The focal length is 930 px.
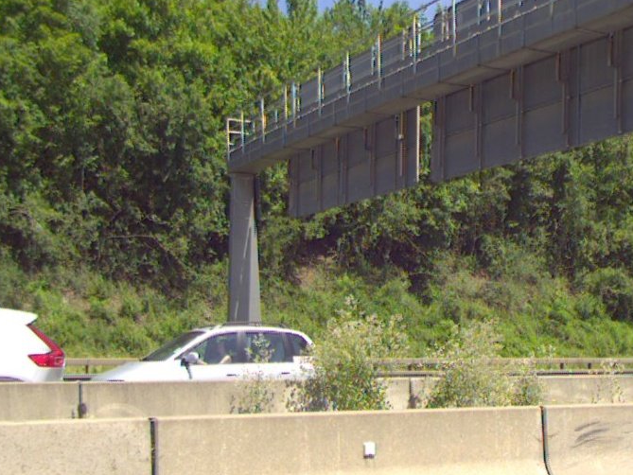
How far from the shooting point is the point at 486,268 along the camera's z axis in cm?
4654

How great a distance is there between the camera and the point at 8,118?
3388 cm

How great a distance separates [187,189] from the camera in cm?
3671

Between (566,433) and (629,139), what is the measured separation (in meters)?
44.8

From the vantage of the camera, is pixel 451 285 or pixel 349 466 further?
pixel 451 285

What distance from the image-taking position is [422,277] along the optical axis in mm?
42999

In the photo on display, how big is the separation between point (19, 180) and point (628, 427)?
96.7ft

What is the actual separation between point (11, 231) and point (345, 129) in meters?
15.5

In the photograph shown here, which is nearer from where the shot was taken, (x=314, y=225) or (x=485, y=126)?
(x=485, y=126)

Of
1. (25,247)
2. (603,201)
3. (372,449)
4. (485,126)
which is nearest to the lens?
(372,449)

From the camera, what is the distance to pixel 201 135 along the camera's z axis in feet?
123

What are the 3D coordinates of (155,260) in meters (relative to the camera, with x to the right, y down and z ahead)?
(-6.46, 0.93, 37.87)

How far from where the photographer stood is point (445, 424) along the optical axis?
753cm

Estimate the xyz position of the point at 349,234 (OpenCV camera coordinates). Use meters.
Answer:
(1.65, -0.12, 45.80)

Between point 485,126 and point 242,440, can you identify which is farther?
point 485,126

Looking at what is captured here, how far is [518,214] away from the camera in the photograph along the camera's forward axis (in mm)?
47815

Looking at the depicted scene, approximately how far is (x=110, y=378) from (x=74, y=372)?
169cm

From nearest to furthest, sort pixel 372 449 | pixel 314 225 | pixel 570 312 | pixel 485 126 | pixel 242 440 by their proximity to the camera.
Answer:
pixel 242 440 < pixel 372 449 < pixel 485 126 < pixel 314 225 < pixel 570 312

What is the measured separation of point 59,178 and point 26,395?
103 feet

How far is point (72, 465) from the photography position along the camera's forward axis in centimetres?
611

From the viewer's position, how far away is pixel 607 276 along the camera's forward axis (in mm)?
45005

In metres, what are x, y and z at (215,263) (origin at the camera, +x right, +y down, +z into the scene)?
(-4.10, 1.04, 38.07)

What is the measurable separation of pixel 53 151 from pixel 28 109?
5.75 feet
